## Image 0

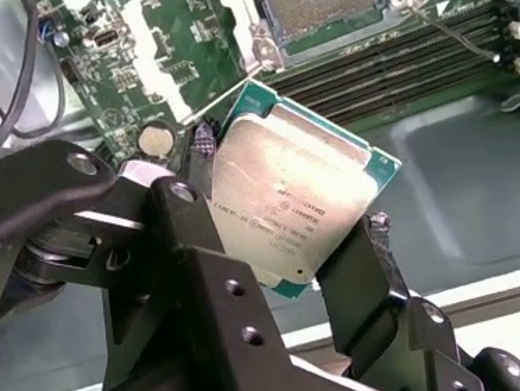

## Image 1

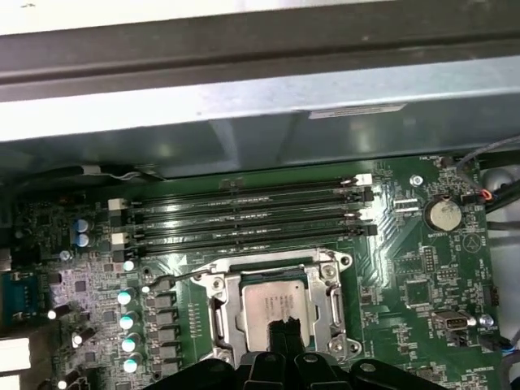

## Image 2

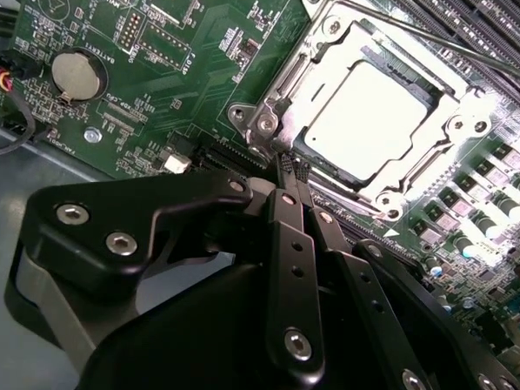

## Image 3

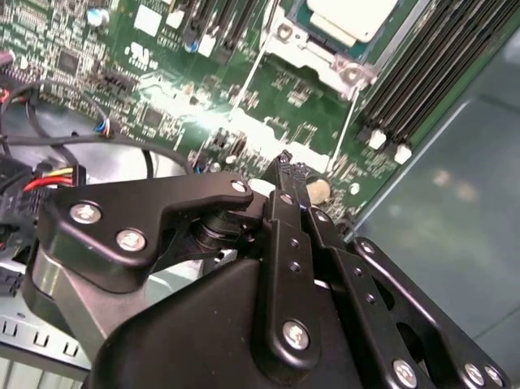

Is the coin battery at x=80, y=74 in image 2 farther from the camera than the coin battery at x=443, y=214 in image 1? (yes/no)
No
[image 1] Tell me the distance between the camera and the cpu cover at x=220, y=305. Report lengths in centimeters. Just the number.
20.1
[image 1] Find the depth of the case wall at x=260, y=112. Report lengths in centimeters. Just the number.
5.8
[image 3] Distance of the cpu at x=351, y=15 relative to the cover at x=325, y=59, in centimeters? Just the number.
2.6
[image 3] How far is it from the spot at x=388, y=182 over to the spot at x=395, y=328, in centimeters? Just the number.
16.3
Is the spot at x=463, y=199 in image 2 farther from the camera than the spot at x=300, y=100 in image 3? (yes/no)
No
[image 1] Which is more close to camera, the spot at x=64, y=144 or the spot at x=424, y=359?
spot at x=64, y=144
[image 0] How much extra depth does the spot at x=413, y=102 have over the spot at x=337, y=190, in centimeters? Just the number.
16.9
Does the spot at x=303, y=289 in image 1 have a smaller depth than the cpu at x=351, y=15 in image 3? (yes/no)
No
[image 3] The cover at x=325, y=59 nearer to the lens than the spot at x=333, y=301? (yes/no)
No
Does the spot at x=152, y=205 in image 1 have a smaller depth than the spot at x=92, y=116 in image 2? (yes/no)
No
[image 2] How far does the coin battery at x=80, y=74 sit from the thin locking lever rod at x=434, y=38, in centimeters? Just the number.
14.6
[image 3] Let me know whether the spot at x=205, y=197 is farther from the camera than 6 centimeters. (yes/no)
Yes
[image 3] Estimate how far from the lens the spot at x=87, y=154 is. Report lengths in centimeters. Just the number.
24.2
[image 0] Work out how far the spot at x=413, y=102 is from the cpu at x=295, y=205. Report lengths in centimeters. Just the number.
19.2
